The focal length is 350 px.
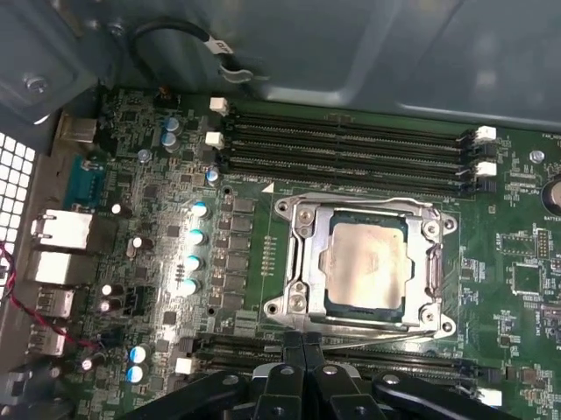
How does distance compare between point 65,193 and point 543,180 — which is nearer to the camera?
point 65,193

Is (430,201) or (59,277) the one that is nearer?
(59,277)

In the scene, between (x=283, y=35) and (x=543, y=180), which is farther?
(x=543, y=180)

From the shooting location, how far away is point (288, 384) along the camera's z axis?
104 millimetres

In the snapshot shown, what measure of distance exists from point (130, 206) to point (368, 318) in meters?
0.14

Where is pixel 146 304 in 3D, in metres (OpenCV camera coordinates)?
(-0.070, 0.048, 0.184)

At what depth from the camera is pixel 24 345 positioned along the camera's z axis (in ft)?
0.53

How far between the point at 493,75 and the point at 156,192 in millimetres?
182

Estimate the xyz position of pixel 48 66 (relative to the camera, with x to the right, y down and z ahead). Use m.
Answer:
(-0.088, -0.056, 0.132)

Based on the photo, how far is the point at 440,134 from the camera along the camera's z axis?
0.20 m

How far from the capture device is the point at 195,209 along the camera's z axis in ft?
0.61

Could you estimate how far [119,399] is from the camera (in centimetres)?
17.6

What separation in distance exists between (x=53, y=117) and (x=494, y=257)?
0.797 ft

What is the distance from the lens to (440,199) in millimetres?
198

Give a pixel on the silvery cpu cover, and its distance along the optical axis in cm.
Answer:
(366, 264), 18.3 cm

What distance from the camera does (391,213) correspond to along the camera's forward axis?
0.19m

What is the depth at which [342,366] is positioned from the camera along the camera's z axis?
0.395ft

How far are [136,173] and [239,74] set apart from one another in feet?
0.26
